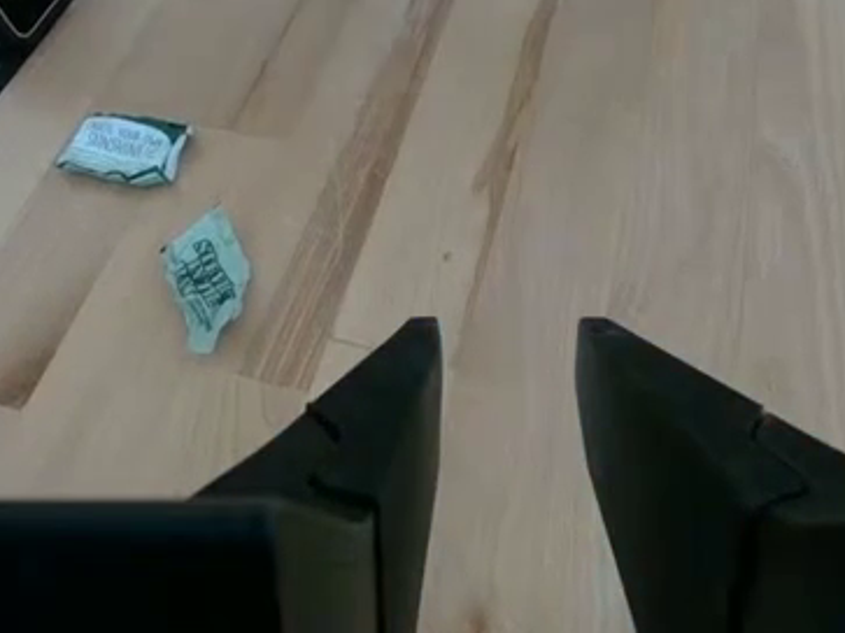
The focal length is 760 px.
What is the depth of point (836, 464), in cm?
6.4
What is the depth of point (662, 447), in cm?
7.6
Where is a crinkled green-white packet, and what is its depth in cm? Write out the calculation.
Location: (208, 271)
Opposite edges: (173, 294), (250, 267)
Size in the image = √((250 - 173)² + (294 - 267)²) = 82 px
Physical size ≈ 2.9 cm
Depth = focal length × physical size / size in the image = 760 × 2.9 / 82 = 26.9 cm
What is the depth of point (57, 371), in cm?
26.5
